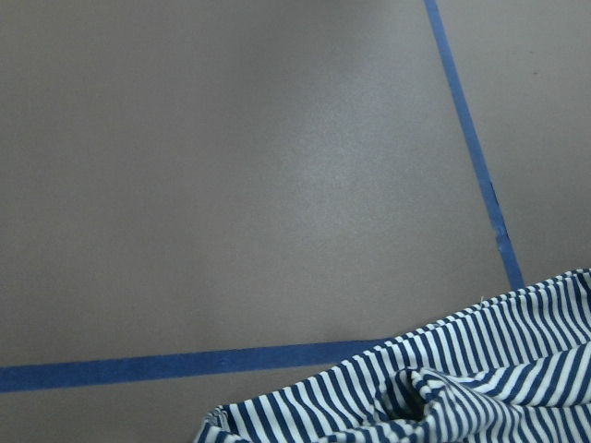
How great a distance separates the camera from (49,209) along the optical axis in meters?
0.205

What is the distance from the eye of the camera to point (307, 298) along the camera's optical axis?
217 millimetres

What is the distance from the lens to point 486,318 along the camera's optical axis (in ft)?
0.739

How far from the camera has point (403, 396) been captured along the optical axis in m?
0.194

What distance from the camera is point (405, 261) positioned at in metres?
0.237

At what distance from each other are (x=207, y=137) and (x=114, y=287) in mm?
94

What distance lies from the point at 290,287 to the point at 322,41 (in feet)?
0.553

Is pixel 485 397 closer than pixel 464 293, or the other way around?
pixel 485 397

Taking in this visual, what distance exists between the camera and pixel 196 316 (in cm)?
20.2

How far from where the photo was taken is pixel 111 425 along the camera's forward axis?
0.177 meters

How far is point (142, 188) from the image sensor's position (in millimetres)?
219

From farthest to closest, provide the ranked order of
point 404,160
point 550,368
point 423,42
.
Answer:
point 423,42 → point 404,160 → point 550,368

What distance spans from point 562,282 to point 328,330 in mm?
138

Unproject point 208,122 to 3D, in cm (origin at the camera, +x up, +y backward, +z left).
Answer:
(5.7, -24.2, 4.9)

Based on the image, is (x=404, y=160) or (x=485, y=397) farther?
(x=404, y=160)

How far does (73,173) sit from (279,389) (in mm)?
145

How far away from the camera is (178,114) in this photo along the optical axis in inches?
9.45

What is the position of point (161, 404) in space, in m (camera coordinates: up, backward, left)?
(-0.078, -0.184, 0.058)

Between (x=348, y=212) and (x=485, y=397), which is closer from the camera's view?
(x=485, y=397)

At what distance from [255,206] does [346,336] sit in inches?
3.23

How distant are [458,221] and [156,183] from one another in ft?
0.566

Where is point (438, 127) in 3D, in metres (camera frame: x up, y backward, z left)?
(0.063, -0.279, -0.092)

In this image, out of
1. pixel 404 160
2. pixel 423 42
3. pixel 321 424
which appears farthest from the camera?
pixel 423 42
